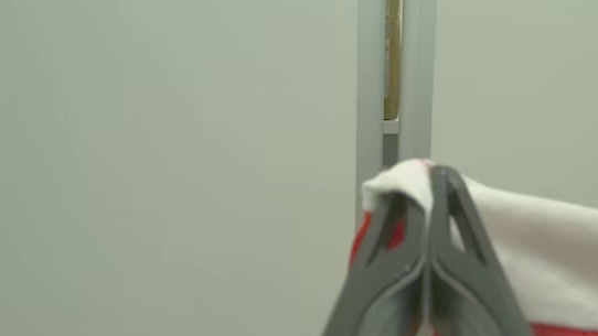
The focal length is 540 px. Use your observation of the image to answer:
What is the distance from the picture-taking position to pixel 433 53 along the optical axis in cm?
61.1

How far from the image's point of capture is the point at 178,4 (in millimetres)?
577

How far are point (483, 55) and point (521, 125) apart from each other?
99 millimetres

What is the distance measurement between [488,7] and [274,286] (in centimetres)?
41.1

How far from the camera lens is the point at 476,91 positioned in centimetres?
62.0

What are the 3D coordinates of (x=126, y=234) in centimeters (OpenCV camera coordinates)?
(-17.3, 6.7, 59.8)

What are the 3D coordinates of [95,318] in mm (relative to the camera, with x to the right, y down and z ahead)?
(-204, 155, 604)

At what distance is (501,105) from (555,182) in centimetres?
12.8

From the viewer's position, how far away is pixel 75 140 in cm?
58.1

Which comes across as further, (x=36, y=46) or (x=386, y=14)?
(x=386, y=14)

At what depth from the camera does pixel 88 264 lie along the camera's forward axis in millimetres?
597

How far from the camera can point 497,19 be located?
0.61 meters

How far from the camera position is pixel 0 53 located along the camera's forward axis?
564 millimetres

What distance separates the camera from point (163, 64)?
1.912 ft

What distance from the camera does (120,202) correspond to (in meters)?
0.59

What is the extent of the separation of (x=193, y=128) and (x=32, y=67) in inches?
6.17

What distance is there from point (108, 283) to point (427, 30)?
1.441ft

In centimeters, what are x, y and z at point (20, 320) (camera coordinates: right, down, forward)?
(-27.2, 15.1, 59.4)

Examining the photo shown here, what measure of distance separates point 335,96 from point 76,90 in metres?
0.26
